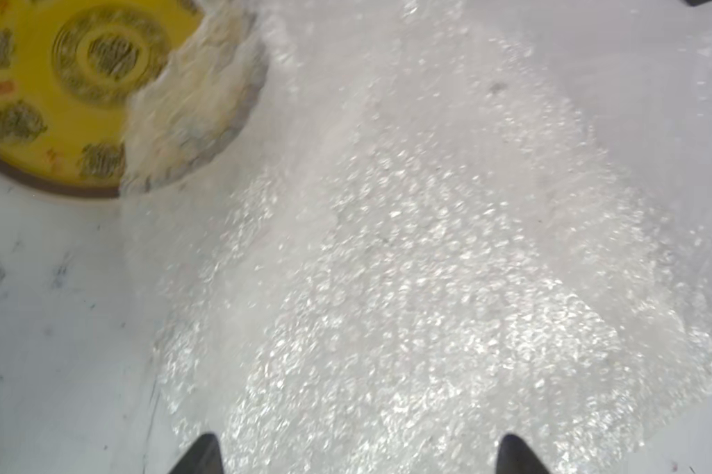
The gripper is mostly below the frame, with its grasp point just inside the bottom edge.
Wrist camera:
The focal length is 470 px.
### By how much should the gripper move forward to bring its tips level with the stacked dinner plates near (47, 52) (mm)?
176

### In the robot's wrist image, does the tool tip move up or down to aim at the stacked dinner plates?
up

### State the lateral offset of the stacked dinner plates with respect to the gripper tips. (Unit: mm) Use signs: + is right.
-160

